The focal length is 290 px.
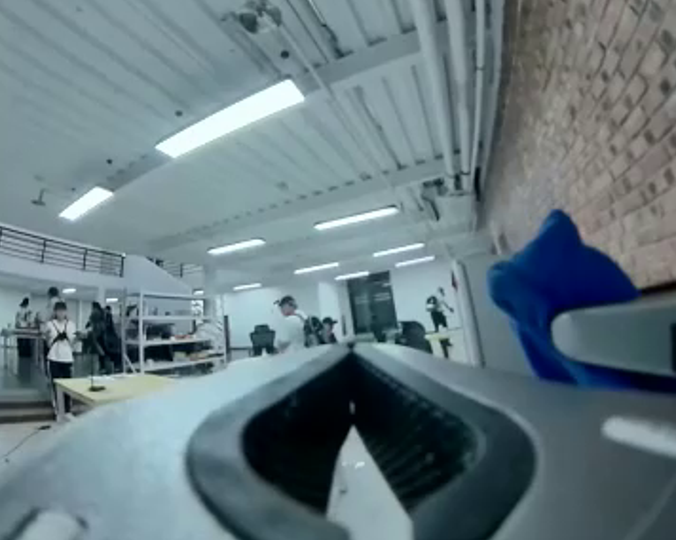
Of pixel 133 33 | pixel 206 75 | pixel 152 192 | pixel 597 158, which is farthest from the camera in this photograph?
pixel 152 192

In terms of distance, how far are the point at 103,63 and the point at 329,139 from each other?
1.914 m

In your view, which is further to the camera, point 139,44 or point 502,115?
point 502,115

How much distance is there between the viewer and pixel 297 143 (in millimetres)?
2447

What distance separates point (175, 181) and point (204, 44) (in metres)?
1.939

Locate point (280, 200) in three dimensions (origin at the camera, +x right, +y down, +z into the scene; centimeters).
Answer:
(-79.1, -92.5, 372.7)

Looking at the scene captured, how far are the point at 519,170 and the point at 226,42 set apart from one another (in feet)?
6.891

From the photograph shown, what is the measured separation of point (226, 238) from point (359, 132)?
289.9cm

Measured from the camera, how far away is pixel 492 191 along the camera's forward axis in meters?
2.819

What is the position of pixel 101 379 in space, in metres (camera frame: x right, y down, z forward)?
(-2.185, 1.137, 2.254)

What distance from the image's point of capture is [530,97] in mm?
1085

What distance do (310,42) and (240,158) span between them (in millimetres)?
1493

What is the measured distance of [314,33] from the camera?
4.185 feet

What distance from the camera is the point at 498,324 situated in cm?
162.0

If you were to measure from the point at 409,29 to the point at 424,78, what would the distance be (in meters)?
0.498

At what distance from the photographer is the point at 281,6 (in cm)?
107.6

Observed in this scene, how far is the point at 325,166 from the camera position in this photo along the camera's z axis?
9.723 feet

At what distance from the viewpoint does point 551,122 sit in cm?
98.6

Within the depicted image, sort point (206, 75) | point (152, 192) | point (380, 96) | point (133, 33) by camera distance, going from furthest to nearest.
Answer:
point (152, 192) > point (380, 96) > point (206, 75) > point (133, 33)

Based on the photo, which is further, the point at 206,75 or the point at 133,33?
the point at 206,75

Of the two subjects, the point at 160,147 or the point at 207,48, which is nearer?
the point at 207,48

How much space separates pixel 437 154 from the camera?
2.968 meters

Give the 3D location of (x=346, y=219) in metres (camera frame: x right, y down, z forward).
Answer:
(0.117, -0.671, 3.772)
